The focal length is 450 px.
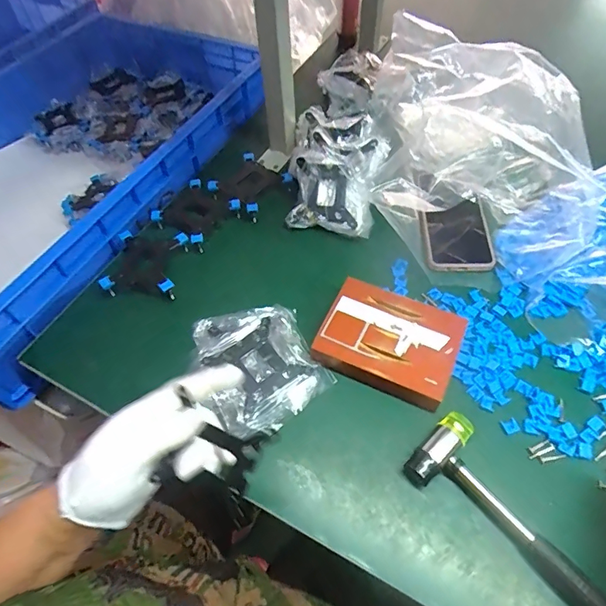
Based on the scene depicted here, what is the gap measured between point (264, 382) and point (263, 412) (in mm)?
31

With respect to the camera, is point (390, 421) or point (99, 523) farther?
point (390, 421)

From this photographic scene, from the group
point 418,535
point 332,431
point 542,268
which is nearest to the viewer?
point 418,535

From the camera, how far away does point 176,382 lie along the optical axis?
350mm

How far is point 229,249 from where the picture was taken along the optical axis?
58.9cm

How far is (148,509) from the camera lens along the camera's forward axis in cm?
55.9

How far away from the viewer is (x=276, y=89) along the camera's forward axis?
0.601 meters

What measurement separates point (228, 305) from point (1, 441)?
0.554 meters

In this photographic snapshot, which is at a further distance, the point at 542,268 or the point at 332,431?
the point at 542,268

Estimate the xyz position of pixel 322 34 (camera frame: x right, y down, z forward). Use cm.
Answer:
(4.3, -60.5, 100.5)

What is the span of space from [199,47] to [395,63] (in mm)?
344

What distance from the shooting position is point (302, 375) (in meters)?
0.465

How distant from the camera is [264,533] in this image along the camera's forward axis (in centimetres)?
60.5

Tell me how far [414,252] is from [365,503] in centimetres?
28.9

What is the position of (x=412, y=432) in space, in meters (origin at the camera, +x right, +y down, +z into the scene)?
(0.108, 0.127, 0.437)

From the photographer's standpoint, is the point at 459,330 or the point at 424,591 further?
the point at 459,330

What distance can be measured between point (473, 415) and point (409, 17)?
575mm

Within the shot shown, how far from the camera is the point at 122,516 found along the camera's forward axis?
1.119ft

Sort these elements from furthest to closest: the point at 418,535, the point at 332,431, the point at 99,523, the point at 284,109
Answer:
the point at 284,109
the point at 332,431
the point at 418,535
the point at 99,523

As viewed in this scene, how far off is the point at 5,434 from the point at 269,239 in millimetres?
611

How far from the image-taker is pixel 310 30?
0.989 m

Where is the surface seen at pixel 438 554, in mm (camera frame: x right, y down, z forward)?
(114, 212, 376)

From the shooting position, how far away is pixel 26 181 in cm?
86.7
